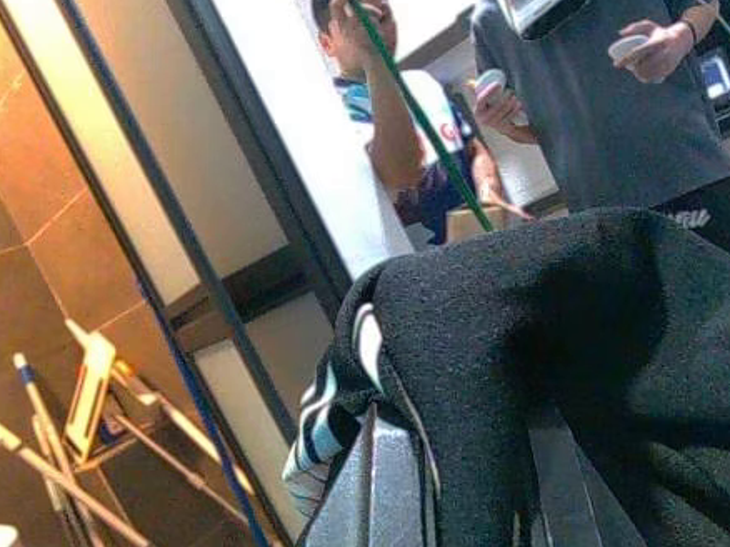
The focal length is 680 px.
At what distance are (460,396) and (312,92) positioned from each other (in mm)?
1128

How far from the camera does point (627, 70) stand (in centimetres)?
111.7

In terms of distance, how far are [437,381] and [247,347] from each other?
873 mm

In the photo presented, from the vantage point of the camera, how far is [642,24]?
1.097 metres

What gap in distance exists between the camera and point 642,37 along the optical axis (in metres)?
1.081

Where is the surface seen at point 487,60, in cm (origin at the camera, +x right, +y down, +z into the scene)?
(24.4, -42.0, 134.3)

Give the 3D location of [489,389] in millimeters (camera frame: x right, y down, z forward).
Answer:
(15, 14, 82)

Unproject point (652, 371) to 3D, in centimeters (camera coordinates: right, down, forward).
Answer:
(4.6, 1.6, 10.5)

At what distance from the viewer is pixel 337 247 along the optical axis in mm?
1075

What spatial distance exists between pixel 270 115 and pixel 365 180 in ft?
0.662

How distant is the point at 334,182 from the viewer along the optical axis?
44.12 inches

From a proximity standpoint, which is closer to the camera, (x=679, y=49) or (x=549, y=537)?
(x=549, y=537)

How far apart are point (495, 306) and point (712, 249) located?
0.048 meters

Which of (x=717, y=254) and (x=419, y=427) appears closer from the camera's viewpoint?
(x=419, y=427)

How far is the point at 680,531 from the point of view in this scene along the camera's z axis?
99 millimetres

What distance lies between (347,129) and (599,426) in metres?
1.125

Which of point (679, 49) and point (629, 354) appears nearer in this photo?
point (629, 354)

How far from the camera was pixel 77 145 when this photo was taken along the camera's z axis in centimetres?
120.8

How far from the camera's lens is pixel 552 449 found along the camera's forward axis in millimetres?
82

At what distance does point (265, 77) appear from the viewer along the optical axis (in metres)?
1.101

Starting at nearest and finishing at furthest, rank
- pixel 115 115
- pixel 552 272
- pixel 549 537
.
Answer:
pixel 549 537 < pixel 552 272 < pixel 115 115

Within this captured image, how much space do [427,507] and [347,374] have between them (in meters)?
0.026

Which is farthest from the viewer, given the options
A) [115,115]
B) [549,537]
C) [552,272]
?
[115,115]
